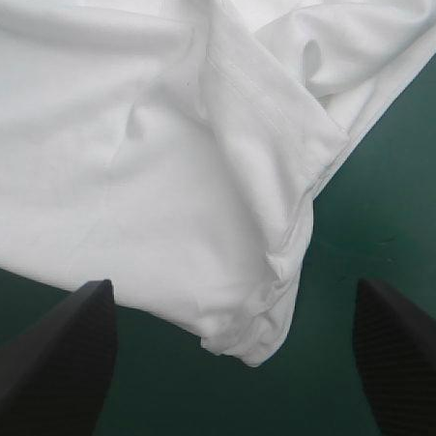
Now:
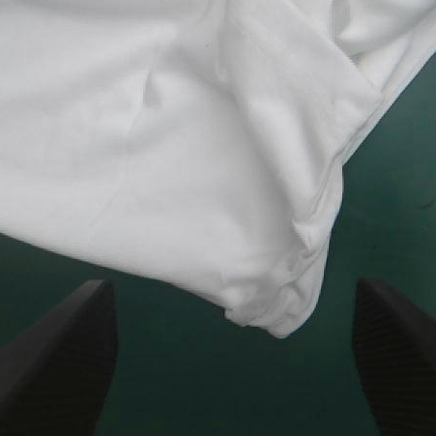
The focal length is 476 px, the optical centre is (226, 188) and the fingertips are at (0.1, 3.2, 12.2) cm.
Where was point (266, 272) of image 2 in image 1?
[241, 302]
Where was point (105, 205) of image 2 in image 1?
[86, 234]
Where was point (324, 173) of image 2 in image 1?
[295, 208]
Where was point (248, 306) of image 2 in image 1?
[223, 336]
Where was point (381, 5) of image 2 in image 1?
[349, 52]
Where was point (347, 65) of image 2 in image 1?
[317, 107]
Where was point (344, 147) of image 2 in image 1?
[314, 184]
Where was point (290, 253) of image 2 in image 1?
[263, 284]
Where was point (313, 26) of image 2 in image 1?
[286, 71]
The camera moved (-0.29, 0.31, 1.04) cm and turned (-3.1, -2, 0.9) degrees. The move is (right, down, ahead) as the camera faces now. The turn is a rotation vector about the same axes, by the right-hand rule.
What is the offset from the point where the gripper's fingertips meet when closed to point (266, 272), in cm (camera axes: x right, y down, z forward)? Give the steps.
In image 1: (241, 302)
Lens distortion: small
Corrected for the turn = (241, 302) rotated by (3.1, 2, -0.9) degrees = (259, 275)
Disparity in x = 259 - 266 = -7 px, too small to triangulate
Depth ~ 23.1 cm
Right of the camera = (x - centre x) * depth / focal length = (266 - 226) * 23.1 / 476 = 1.9 cm
Down from the camera = (y - centre y) * depth / focal length = (272 - 188) * 23.1 / 476 = 4.1 cm
Offset = (right, down, depth) - fingertips = (1.9, 4.1, 23.1) - (0.1, 3.2, 12.2) = (1.8, 0.9, 10.9) cm
Between the fingers? no
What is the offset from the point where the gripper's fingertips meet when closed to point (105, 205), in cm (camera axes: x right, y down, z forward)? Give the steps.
In image 1: (86, 234)
Lens distortion: small
Corrected for the turn = (86, 234) rotated by (3.1, 2, -0.9) degrees = (105, 210)
Disparity in y = 210 - 205 = 5 px, too small to triangulate
Depth ~ 27.3 cm
Right of the camera = (x - centre x) * depth / focal length = (105 - 226) * 27.3 / 476 = -6.9 cm
Down from the camera = (y - centre y) * depth / focal length = (205 - 188) * 27.3 / 476 = 1.0 cm
Offset = (right, down, depth) - fingertips = (-6.9, 1.0, 27.3) - (0.1, 3.2, 12.2) = (-7.0, -2.2, 15.1) cm
Between the fingers? no
